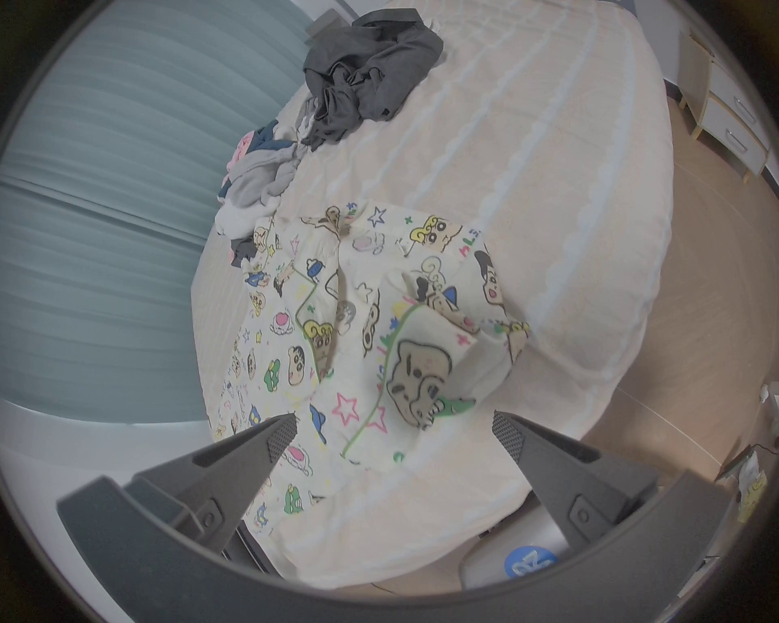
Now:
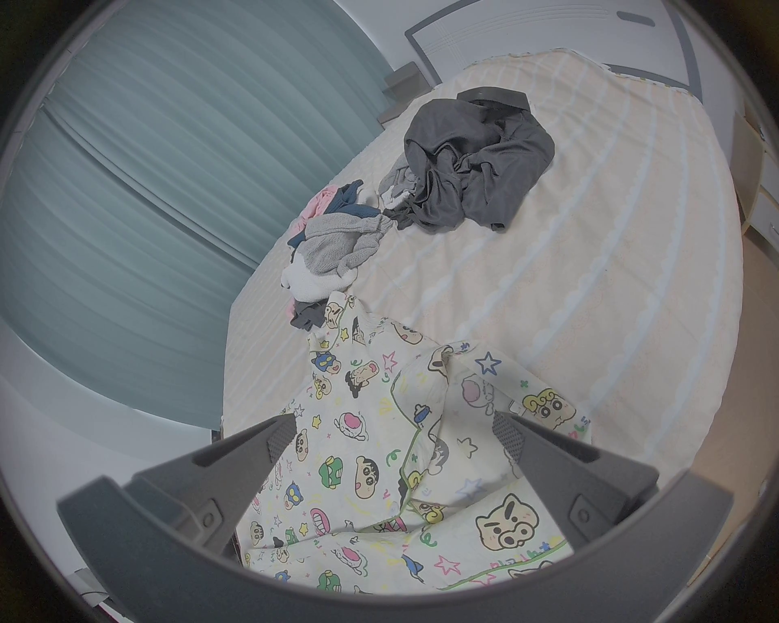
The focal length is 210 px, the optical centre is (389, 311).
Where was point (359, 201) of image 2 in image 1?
[276, 137]
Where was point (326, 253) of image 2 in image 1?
[249, 188]
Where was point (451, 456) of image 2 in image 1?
[357, 313]
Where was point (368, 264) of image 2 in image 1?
[289, 189]
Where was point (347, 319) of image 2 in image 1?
[272, 237]
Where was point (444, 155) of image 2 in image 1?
[337, 73]
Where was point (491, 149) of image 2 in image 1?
[378, 56]
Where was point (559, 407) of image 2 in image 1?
[443, 227]
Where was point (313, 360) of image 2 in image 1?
[247, 280]
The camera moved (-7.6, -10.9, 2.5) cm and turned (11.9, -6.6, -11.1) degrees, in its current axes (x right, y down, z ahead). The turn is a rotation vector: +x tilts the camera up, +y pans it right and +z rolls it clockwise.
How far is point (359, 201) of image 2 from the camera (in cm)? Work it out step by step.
Same point in image 1: (276, 137)
Lens distortion: too large to triangulate
Depth by eye ≈ 46.8 cm
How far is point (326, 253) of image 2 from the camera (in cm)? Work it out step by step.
Same point in image 1: (249, 188)
Lens distortion: too large to triangulate
Depth by eye ≈ 41.6 cm
